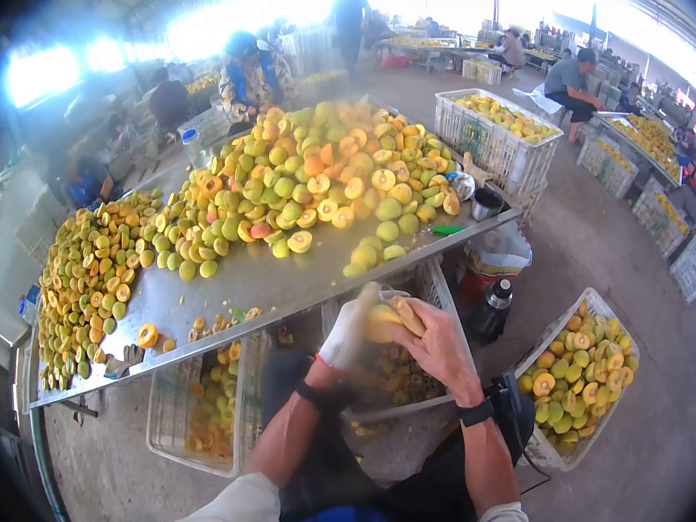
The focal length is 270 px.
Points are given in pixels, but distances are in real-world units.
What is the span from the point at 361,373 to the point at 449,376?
58.1 cm

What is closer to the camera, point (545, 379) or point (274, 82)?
point (545, 379)

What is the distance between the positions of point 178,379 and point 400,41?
20.055ft

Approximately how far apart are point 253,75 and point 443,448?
1949 mm

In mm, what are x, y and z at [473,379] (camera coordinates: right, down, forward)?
(164, 158, 302)

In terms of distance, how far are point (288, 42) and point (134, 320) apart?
354.5cm

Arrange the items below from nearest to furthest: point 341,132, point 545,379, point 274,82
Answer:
point 545,379, point 341,132, point 274,82

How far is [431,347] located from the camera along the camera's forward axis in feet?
1.077

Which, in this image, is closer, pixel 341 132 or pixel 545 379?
pixel 545 379

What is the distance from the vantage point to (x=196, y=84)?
293.4 cm

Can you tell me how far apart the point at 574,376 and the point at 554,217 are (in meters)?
1.359

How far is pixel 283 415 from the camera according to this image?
1.128ft

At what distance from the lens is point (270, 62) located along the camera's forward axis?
4.043 feet

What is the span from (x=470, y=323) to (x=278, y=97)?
159.0cm

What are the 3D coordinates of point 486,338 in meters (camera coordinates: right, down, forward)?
(0.509, 0.288, 0.861)

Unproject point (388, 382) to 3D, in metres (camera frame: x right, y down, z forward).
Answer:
(0.132, 0.405, 0.818)

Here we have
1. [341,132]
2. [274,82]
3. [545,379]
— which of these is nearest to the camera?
[545,379]

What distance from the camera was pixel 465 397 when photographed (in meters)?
0.290

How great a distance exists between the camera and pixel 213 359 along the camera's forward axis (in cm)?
90.8

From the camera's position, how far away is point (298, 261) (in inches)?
27.72

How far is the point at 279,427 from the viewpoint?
13.29 inches

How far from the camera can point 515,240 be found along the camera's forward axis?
831 mm
